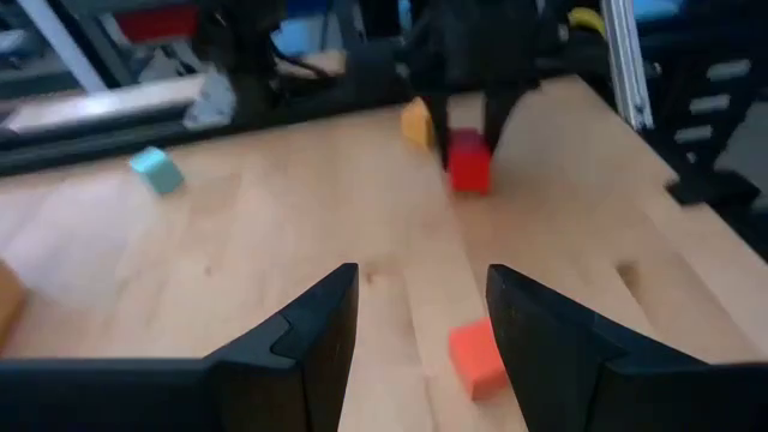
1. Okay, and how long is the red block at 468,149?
It's 5.2 centimetres long.
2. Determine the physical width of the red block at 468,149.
About 3.2 centimetres, judging by the image.
